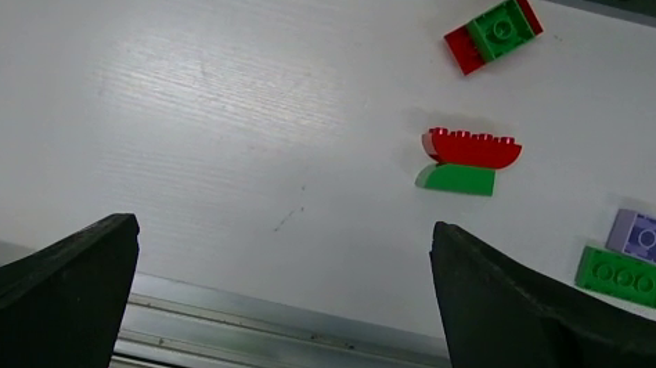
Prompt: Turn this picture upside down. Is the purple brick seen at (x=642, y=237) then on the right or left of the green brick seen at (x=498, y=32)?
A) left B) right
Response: A

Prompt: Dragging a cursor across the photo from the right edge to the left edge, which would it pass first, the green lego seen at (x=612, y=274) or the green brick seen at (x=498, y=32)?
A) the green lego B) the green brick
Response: A

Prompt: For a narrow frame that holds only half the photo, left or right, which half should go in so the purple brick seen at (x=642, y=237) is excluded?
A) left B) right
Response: A

